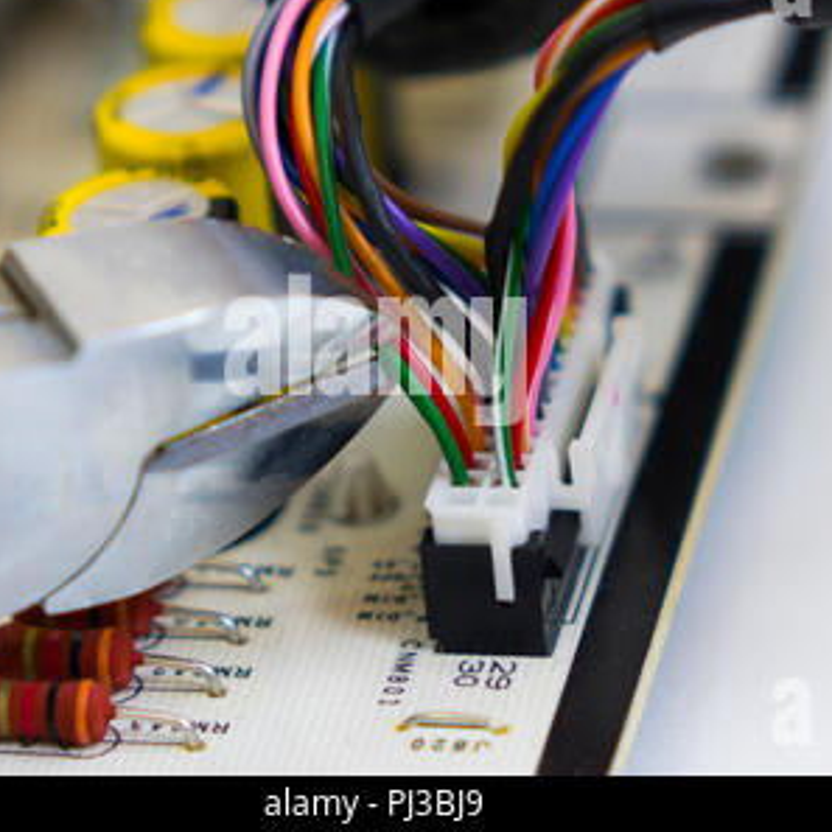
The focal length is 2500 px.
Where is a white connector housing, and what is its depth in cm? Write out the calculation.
Location: (558, 446)
Opposite edges: (494, 595), (637, 323)
Size in the image = √((637 - 494)² + (595 - 323)²) = 307 px
Physical size ≈ 1.8 cm
Depth = focal length · physical size / size in the image = 2500 · 1.8 / 307 = 14.7 cm
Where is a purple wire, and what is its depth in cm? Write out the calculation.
Location: (564, 194)
Opposite edges: (525, 289), (626, 68)
Size in the image = √((626 - 525)² + (289 - 68)²) = 243 px
Physical size ≈ 1.3 cm
Depth = focal length · physical size / size in the image = 2500 · 1.3 / 243 = 13.4 cm
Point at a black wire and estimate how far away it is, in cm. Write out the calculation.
Location: (539, 147)
Opposite edges: (491, 292), (634, 15)
Size in the image = √((634 - 491)² + (292 - 15)²) = 312 px
Physical size ≈ 1.6 cm
Depth = focal length · physical size / size in the image = 2500 · 1.6 / 312 = 12.8 cm
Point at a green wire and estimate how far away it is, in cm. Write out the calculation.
Location: (511, 351)
Opposite edges: (508, 483), (525, 214)
Size in the image = √((525 - 508)² + (483 - 214)²) = 270 px
Physical size ≈ 1.5 cm
Depth = focal length · physical size / size in the image = 2500 · 1.5 / 270 = 13.9 cm
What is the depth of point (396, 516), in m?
0.153
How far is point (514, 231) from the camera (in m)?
0.135
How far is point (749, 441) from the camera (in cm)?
15.9
